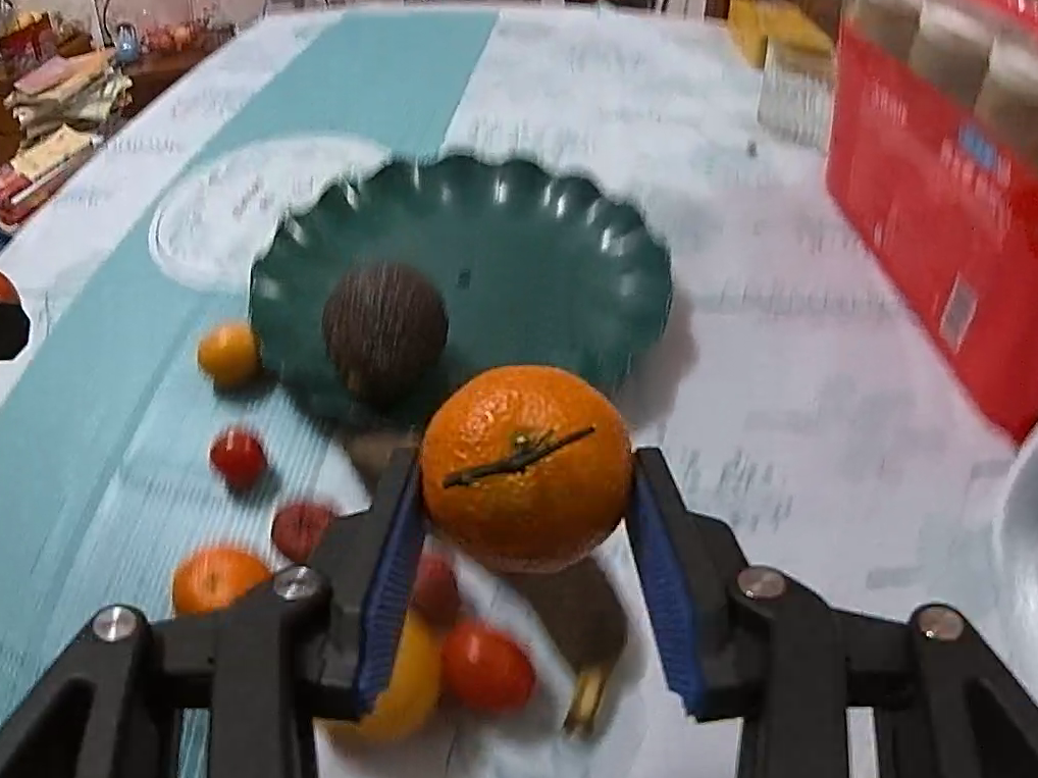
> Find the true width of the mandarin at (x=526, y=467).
36 millimeters
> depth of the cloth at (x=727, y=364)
330 millimeters
